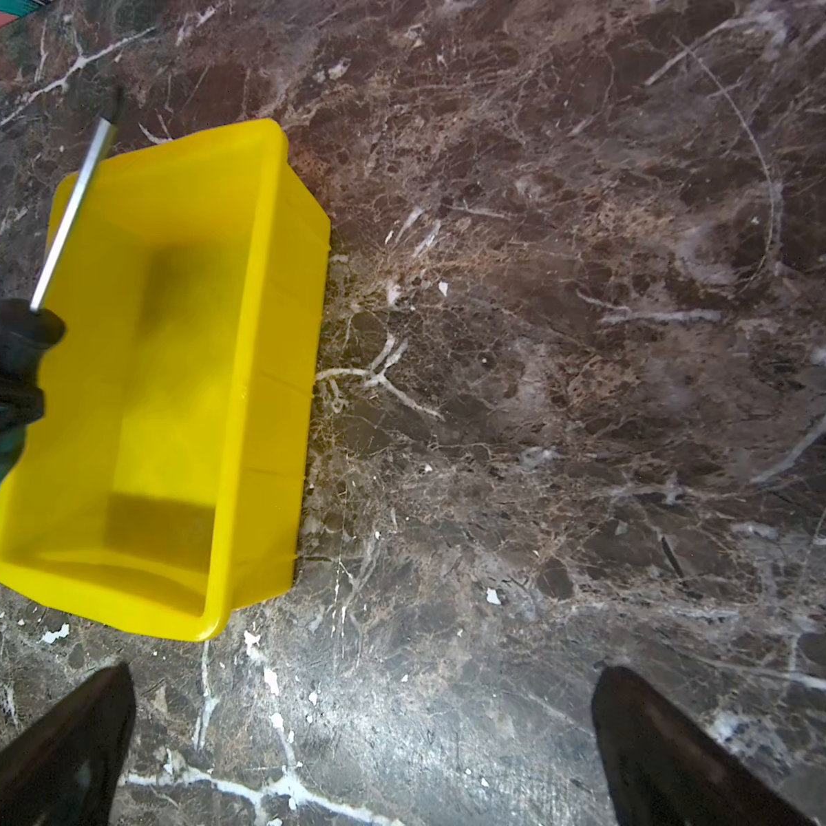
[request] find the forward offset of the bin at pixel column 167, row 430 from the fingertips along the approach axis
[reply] Roughly 213 millimeters.
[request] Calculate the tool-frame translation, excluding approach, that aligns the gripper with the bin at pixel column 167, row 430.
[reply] Move the gripper 131 millimeters to the left and 58 millimeters down.
